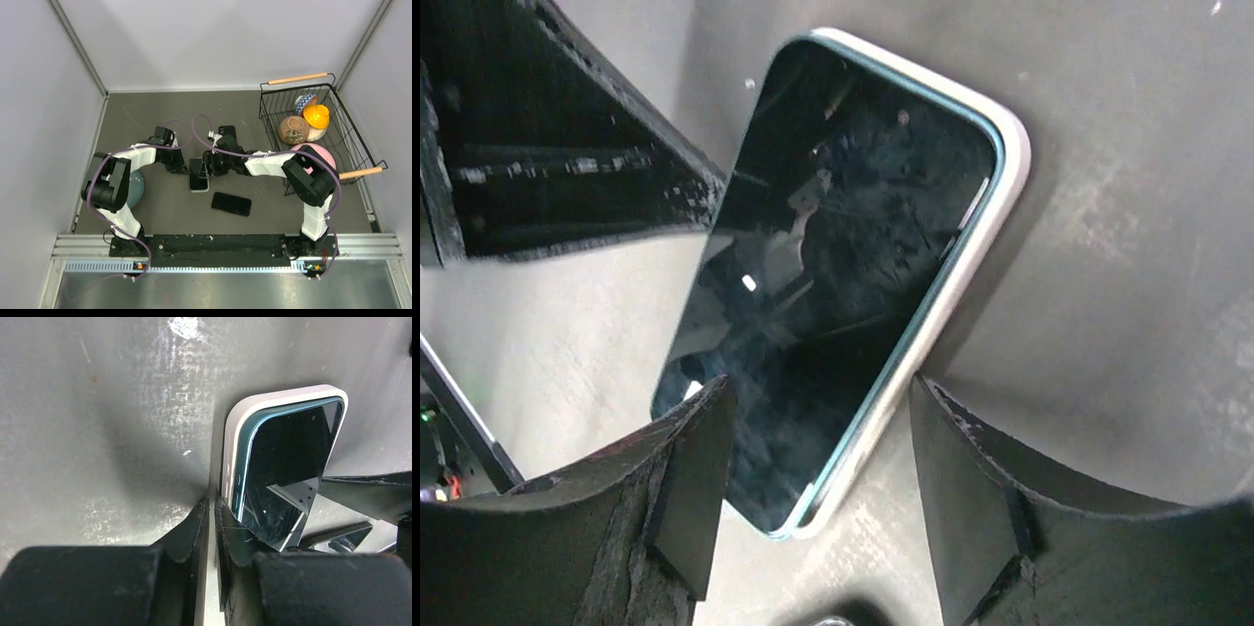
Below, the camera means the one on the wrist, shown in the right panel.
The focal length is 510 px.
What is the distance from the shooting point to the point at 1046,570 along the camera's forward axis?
59 mm

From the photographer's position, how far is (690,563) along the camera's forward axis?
0.334 feet

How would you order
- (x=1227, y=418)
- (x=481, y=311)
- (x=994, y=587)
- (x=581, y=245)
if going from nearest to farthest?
(x=994, y=587)
(x=1227, y=418)
(x=581, y=245)
(x=481, y=311)

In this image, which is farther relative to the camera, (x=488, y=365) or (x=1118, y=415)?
(x=488, y=365)

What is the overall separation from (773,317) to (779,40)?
0.279 feet

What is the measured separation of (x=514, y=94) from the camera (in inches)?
4.65

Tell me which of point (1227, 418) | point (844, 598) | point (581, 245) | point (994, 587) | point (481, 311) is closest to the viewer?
point (994, 587)

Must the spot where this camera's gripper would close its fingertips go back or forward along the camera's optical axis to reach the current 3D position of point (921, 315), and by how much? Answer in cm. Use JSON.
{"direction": "back", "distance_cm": 1.9}

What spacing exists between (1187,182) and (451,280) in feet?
1.279

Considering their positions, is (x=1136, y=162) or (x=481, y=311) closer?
(x=1136, y=162)

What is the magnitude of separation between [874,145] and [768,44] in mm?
61

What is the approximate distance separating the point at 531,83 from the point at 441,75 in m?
0.017

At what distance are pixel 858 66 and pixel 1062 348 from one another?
3.39 inches

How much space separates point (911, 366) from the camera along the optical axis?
14.1cm

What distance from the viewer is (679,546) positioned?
94 mm

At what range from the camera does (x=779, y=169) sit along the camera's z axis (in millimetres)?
143

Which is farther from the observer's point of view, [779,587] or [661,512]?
[779,587]

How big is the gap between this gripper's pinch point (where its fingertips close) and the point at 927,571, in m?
0.071

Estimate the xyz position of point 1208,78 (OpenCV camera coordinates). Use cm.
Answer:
(7.5, -4.8, 10.2)

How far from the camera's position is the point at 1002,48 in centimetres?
12.1

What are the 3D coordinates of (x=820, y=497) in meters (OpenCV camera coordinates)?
(-0.005, 0.057, 0.162)

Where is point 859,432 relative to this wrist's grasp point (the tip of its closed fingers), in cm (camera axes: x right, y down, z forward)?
(1.1, 1.5, 0.6)

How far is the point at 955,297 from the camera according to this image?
0.132 meters

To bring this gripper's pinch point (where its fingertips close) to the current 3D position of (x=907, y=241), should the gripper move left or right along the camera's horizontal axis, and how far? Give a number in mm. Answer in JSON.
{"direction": "right", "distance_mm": 21}

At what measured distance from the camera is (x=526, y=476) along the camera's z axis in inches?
12.59

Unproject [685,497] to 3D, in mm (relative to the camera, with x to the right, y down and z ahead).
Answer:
(-29, 34, 97)

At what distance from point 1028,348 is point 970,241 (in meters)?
0.033
